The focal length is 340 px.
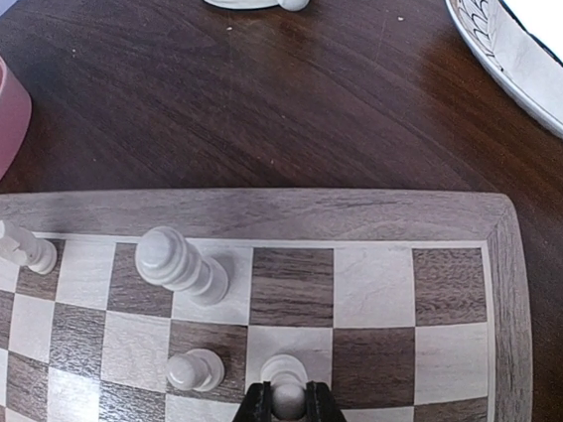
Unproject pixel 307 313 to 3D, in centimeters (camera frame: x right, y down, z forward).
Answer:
(0.9, 3.7, 11.8)

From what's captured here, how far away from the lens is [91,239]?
13.6 centimetres

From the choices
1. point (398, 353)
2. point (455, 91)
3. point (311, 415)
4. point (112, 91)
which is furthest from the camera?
point (112, 91)

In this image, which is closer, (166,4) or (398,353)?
(398,353)

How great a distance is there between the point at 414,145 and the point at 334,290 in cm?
9.5

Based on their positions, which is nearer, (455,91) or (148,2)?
(455,91)

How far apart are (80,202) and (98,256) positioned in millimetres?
32

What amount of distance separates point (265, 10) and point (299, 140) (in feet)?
0.404

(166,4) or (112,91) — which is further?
(166,4)

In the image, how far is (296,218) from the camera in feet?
0.432

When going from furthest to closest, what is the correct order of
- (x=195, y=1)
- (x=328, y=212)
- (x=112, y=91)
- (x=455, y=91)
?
(x=195, y=1) → (x=112, y=91) → (x=455, y=91) → (x=328, y=212)

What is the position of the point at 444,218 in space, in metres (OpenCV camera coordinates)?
(0.066, 0.003, 0.126)

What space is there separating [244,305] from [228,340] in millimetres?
14

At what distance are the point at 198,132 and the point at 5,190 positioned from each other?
153 millimetres

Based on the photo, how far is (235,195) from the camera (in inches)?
5.43

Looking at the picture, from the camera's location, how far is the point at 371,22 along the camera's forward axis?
20.7cm

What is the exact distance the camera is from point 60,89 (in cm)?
21.4

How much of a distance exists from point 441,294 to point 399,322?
0.77 inches

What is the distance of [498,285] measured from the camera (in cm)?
11.3

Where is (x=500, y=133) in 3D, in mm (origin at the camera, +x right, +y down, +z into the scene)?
(129, -46, 167)

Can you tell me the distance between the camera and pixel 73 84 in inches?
8.41

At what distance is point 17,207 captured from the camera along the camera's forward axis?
14.8cm

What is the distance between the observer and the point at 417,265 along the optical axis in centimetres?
12.0
